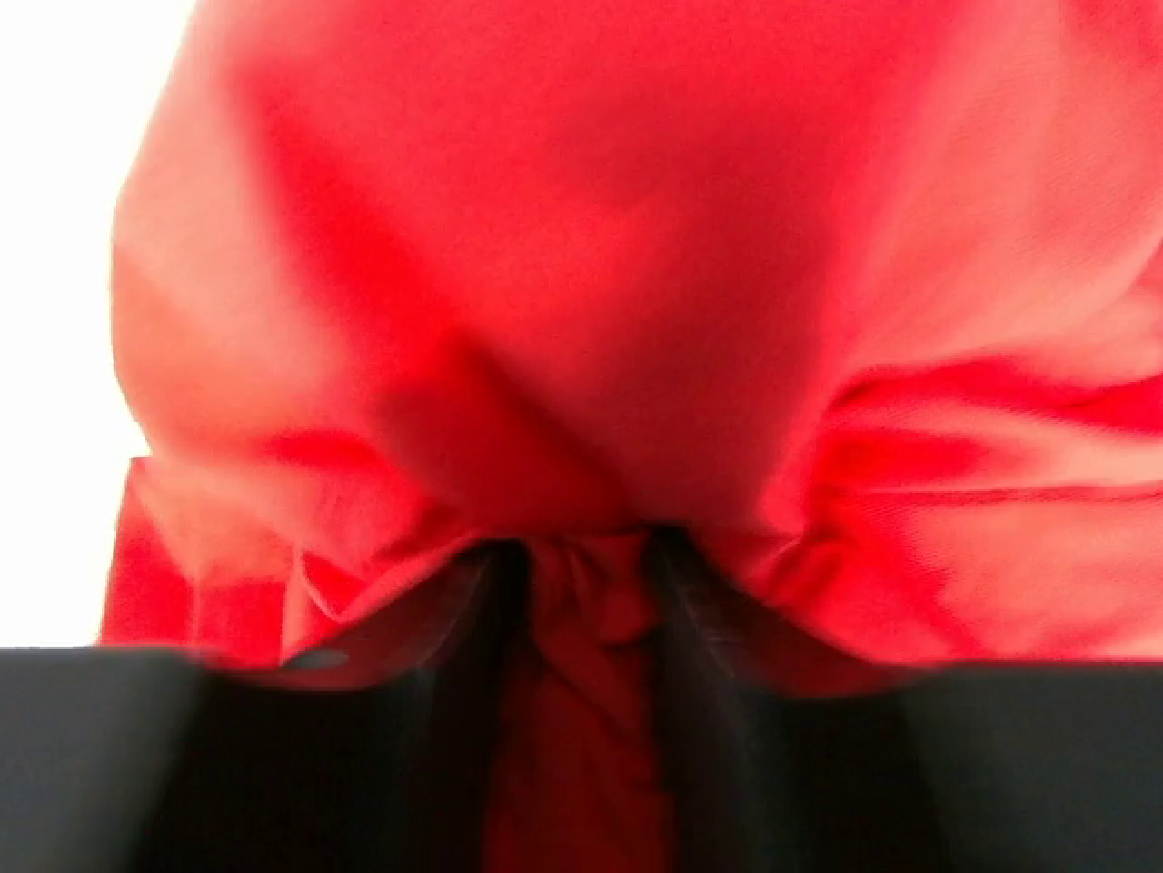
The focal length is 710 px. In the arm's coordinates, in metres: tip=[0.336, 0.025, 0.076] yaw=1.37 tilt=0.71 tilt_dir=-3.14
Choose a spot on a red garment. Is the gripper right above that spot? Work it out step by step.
Red garment: at (776, 277)
Spot straight below the gripper: (577, 529)
Error right in the image ≈ 0.036 m
Error up in the image ≈ 0.050 m
Image right, in the arm's axes = (cos(yaw), sin(yaw)) = (cos(1.37), sin(1.37)) = (0.199, 0.980)
Image up, in the arm's axes = (-sin(yaw), cos(yaw)) = (-0.980, 0.199)
Move = error right × image right + error up × image up = 0.036 × (0.199, 0.980) + 0.050 × (-0.980, 0.199) = (-0.042, 0.045) m
Goal = tip + move = (0.336, 0.025) + (-0.042, 0.045) = (0.294, 0.070) m
Distance to move = √((-0.042)² + 0.045²) = 0.062 m
Lined up (within 0.02 m)? 0.062 ≥ 0.02, so no
